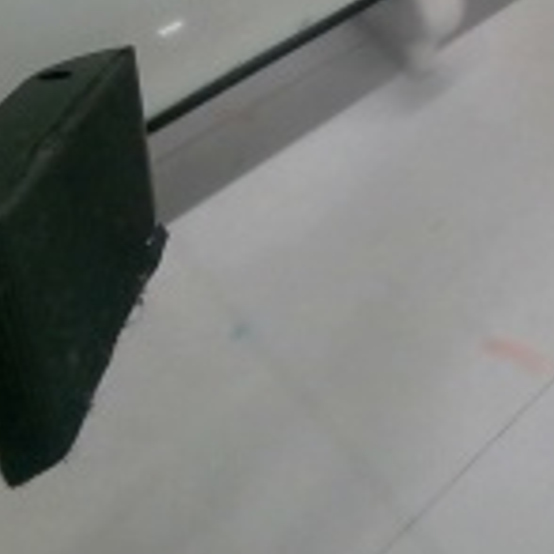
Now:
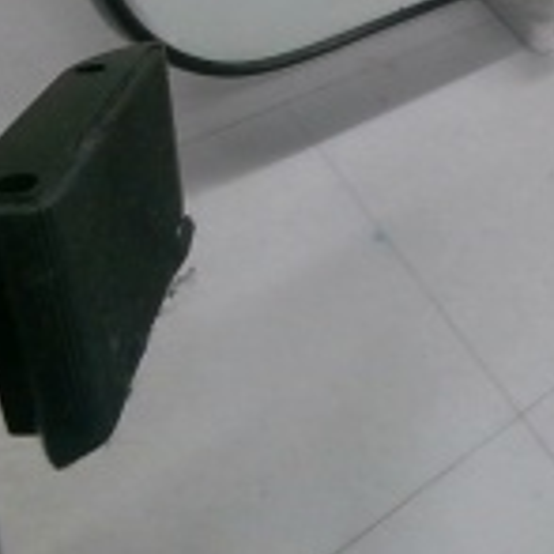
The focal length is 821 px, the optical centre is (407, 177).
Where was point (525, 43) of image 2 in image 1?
[403, 65]
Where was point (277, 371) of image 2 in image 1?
[123, 519]
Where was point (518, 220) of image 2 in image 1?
[401, 285]
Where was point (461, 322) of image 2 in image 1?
[339, 422]
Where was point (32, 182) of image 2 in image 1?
on the gripper
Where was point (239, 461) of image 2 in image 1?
out of view
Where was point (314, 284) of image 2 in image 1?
[165, 403]
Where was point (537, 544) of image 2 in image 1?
out of view
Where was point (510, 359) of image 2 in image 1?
[397, 459]
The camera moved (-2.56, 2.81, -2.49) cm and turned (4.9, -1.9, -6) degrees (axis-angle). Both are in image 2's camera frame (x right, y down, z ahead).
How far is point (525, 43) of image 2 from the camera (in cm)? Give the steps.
Match in image 1: (403, 65)
Lens distortion: small
Corrected for the turn = (403, 65) rotated by (-4.9, 1.9, 6) degrees = (438, 137)
Disparity in y = 137 − 43 = 94 px
Pixels from centre = 137 − 177 = -40 px
Depth = (focal length × move down − pixels from centre × move ahead) ÷ disparity = (821 × 2.81 − (-40) × (-2.49)) ÷ 94 = (2307.01 − 99.6) ÷ 94 = 2207.41 ÷ 94 = 23.5 cm
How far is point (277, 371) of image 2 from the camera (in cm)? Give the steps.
Match in image 1: (123, 519)
Lens distortion: small
Corrected for the turn = (123, 519) rotated by (-4.9, 1.9, 6) degrees = (104, 568)
Disparity in y = 568 − 371 = 197 px
Pixels from centre = 568 − 177 = 391 px
Depth = (focal length × move down − pixels from centre × move ahead) ÷ disparity = (821 × 2.81 − 391 × (-2.49)) ÷ 197 = (2307.01 − (-973.59)) ÷ 197 = 3280.6 ÷ 197 = 16.7 cm
